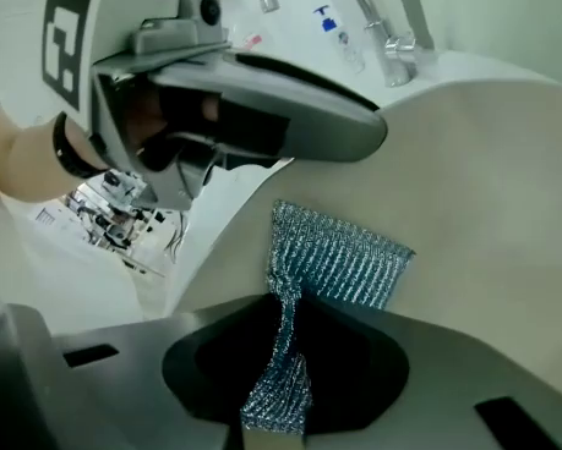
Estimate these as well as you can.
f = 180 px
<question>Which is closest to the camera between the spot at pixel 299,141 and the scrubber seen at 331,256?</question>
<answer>The spot at pixel 299,141.</answer>
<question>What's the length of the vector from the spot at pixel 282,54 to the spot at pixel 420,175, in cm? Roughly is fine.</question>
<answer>157cm.</answer>
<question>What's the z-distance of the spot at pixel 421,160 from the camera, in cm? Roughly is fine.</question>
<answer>9cm.</answer>
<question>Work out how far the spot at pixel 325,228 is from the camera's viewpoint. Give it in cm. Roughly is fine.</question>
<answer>11cm.</answer>
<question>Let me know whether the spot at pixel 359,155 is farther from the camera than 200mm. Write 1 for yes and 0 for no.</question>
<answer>0</answer>
